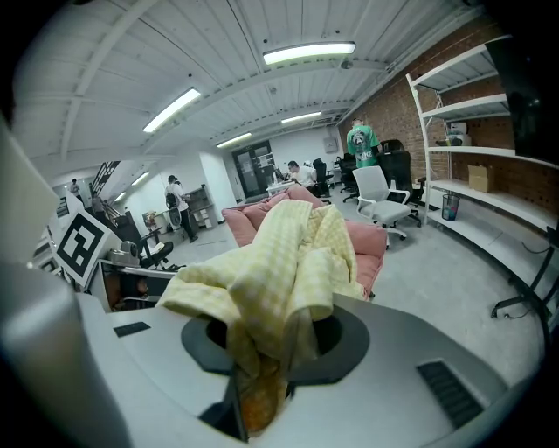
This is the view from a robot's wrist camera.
the point at [220, 213] / the point at [213, 165] distance (feet):
5.4
the point at [244, 152] z-depth (feet):
16.0
farther object (the point at [360, 224] | the point at [213, 165]):
point at [213, 165]
depth reading for the point at [355, 206] (feet):
8.6
Euclidean the point at [355, 206]–the point at [221, 248] (feet):
9.5
nearer the camera, the point at [221, 248] or the point at [157, 184]:
point at [221, 248]
the point at [220, 213] z distance from camera (feet):
12.8
